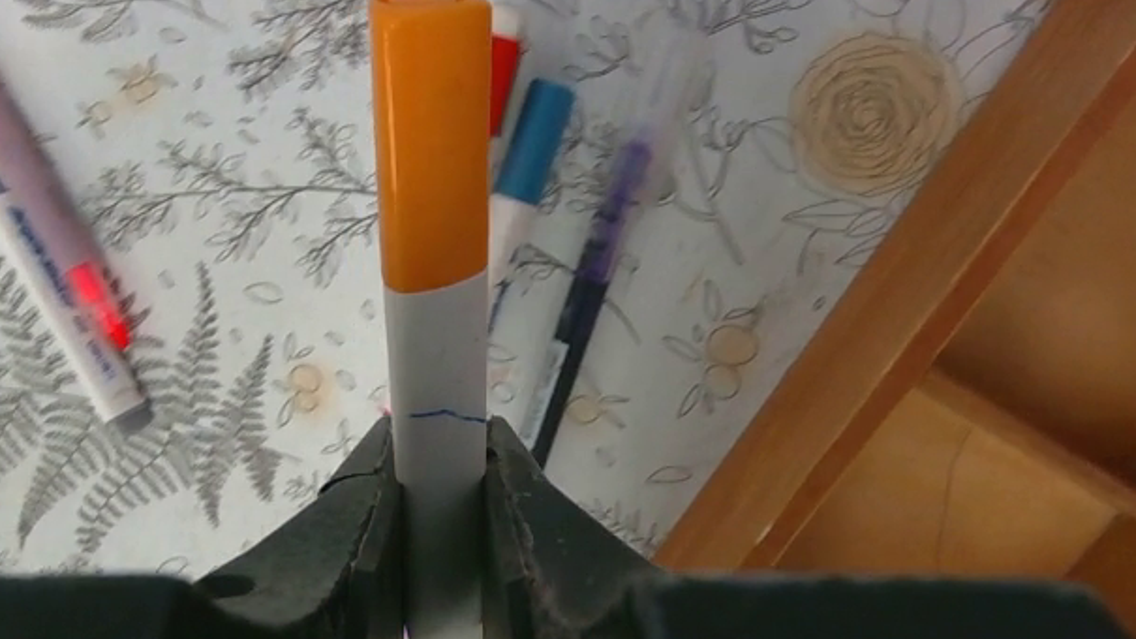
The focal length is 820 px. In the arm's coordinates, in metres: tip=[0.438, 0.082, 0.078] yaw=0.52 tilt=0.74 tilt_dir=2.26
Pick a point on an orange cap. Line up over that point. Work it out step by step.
Orange cap: at (430, 138)
Spot straight below the gripper: (487, 360)
Error right in the picture ≈ 0.009 m, after correcting for the viewing angle (in raw pixels, the point is left of the landing spot)
Error up in the picture ≈ 0.048 m
Picture right, in the arm's axes = (cos(yaw), sin(yaw)) = (cos(0.52), sin(0.52)) = (0.868, 0.497)
Picture up, in the arm's axes = (-sin(yaw), cos(yaw)) = (-0.497, 0.868)
Move = error right × picture right + error up × picture up = 0.009 × (0.868, 0.497) + 0.048 × (-0.497, 0.868) = (-0.016, 0.046) m
New position = tip + move = (0.438, 0.082) + (-0.016, 0.046) = (0.422, 0.128) m
Distance to move = √((-0.016)² + 0.046²) = 0.049 m
Lined up to begin with (within 0.02 m)? 0.049 ≥ 0.02, so no
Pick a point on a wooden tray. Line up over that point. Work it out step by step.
Wooden tray: at (960, 194)
Spot straight below the gripper: (487, 360)
Error right in the picture ≈ 0.107 m
Error up in the picture ≈ 0.044 m
Picture right, in the arm's axes = (cos(yaw), sin(yaw)) = (cos(0.52), sin(0.52)) = (0.868, 0.497)
Picture up, in the arm's axes = (-sin(yaw), cos(yaw)) = (-0.497, 0.868)
Move = error right × picture right + error up × picture up = 0.107 × (0.868, 0.497) + 0.044 × (-0.497, 0.868) = (0.071, 0.091) m
New position = tip + move = (0.438, 0.082) + (0.071, 0.091) = (0.509, 0.173) m
Distance to move = √(0.071² + 0.091²) = 0.115 m
Lined up to begin with (within 0.02 m)? 0.115 ≥ 0.02, so no
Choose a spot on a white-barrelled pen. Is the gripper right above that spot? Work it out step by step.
White-barrelled pen: at (434, 354)
Spot straight below the gripper: (487, 360)
Error right in the picture ≈ 0.007 m, after correcting for the viewing angle (in raw pixels, the point is left of the landing spot)
Error up in the picture ≈ 0.024 m
Picture right, in the arm's axes = (cos(yaw), sin(yaw)) = (cos(0.52), sin(0.52)) = (0.868, 0.497)
Picture up, in the arm's axes = (-sin(yaw), cos(yaw)) = (-0.497, 0.868)
Move = error right × picture right + error up × picture up = 0.007 × (0.868, 0.497) + 0.024 × (-0.497, 0.868) = (-0.006, 0.024) m
New position = tip + move = (0.438, 0.082) + (-0.006, 0.024) = (0.432, 0.106) m
Distance to move = √((-0.006)² + 0.024²) = 0.025 m
Lined up (within 0.02 m)? 0.025 ≥ 0.02, so no
